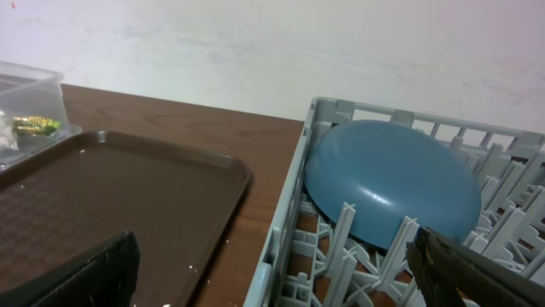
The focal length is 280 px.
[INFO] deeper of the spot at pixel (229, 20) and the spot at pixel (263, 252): the spot at pixel (229, 20)
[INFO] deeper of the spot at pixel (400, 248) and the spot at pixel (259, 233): the spot at pixel (259, 233)
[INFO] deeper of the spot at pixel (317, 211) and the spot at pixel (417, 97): the spot at pixel (417, 97)
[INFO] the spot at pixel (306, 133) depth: 34.6 cm
